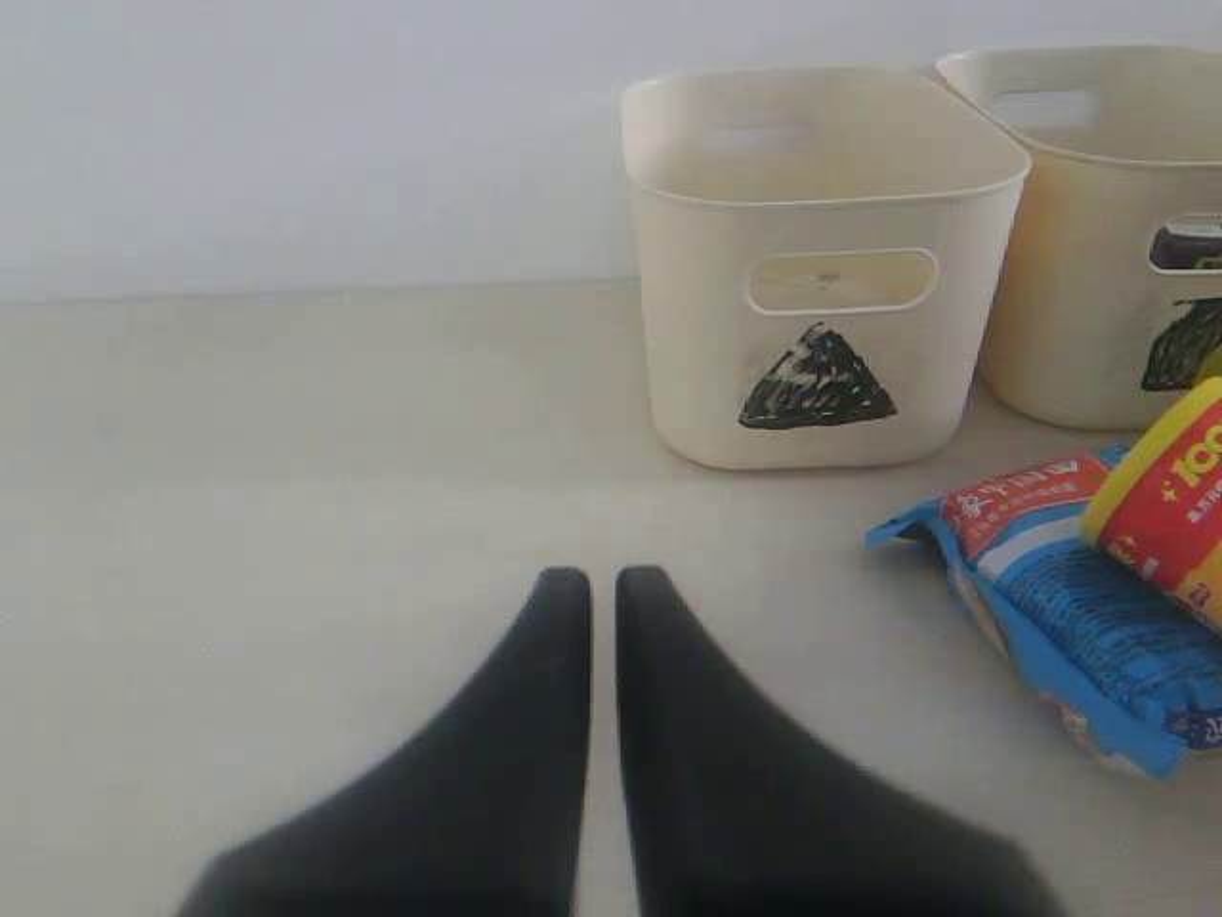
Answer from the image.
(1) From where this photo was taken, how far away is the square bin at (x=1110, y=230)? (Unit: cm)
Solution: 41.3 centimetres
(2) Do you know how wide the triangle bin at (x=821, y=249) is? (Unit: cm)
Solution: 15.5 centimetres
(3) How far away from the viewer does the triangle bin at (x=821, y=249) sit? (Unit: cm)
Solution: 38.3 centimetres
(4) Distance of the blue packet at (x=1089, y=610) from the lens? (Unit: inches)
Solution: 12.1 inches
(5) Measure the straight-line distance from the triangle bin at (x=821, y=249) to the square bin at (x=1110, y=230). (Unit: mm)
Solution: 136 millimetres
